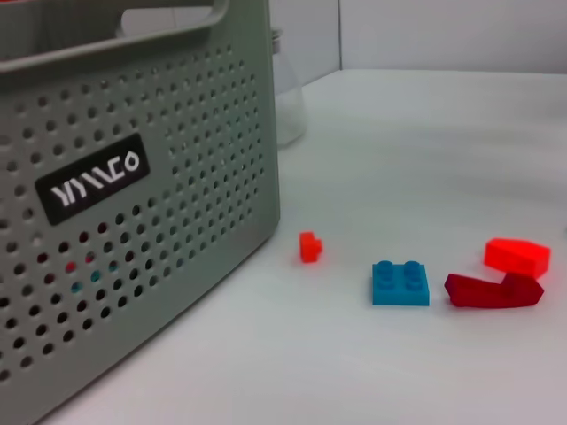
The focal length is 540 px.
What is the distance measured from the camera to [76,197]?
9.19 inches

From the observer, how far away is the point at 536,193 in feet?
1.414

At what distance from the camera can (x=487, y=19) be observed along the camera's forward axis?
820 millimetres

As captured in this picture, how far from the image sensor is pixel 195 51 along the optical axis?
0.280 meters

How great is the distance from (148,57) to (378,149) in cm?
34.6

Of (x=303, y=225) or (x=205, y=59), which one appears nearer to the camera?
(x=205, y=59)

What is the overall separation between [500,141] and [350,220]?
0.751 feet

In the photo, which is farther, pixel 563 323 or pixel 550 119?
pixel 550 119

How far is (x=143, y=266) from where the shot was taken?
10.74 inches

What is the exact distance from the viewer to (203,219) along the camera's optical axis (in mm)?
306

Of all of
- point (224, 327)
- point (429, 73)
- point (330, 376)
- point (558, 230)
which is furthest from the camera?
point (429, 73)

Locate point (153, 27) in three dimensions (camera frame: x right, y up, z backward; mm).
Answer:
(-134, 204, -588)

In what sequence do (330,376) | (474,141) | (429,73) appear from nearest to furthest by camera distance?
(330,376) → (474,141) → (429,73)

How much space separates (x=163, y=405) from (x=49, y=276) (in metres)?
0.081

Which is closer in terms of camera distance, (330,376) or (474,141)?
(330,376)

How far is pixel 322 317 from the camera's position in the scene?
1.006 ft

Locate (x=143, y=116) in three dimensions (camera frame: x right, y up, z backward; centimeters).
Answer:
(-6.4, 4.7, -25.7)

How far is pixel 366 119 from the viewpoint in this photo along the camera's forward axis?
0.663 metres

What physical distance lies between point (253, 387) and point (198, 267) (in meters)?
0.080

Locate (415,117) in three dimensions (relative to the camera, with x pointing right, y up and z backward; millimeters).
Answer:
(164, 119, -649)

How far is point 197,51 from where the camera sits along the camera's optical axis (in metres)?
0.281

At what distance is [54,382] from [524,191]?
365 millimetres

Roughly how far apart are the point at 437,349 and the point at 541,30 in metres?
0.687
